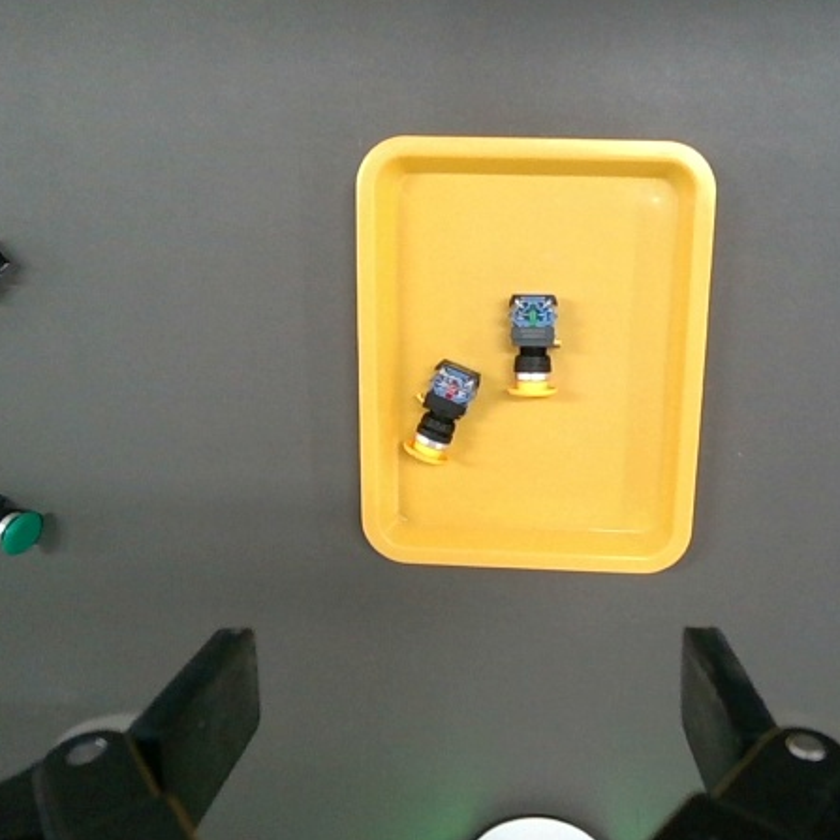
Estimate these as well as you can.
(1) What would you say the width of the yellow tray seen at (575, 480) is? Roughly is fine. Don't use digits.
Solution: twenty-six centimetres
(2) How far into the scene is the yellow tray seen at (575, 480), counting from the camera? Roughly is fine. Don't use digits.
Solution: sixty centimetres
